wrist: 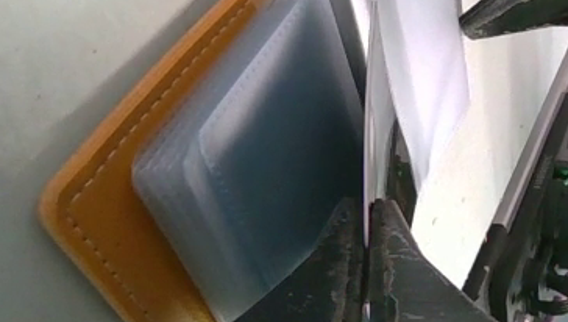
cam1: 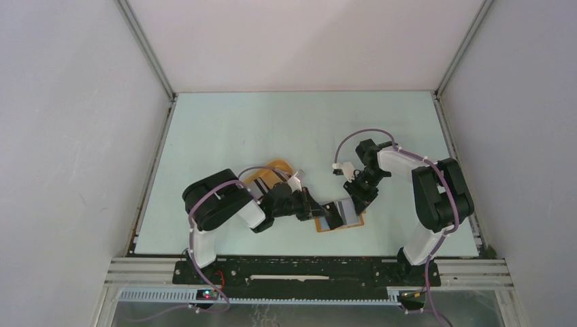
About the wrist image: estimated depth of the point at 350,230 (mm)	119
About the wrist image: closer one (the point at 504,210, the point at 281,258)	point at 281,258
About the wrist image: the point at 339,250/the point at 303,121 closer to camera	point at 339,250
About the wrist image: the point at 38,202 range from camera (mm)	103
